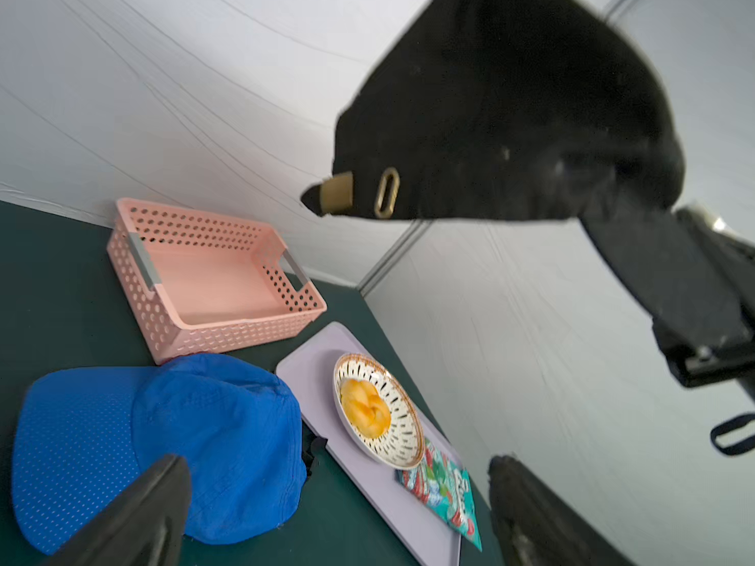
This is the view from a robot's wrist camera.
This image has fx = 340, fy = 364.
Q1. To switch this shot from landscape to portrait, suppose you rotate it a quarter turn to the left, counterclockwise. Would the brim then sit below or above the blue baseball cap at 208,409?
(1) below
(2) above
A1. 1

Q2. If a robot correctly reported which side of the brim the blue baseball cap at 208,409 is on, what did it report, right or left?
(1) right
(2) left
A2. 1

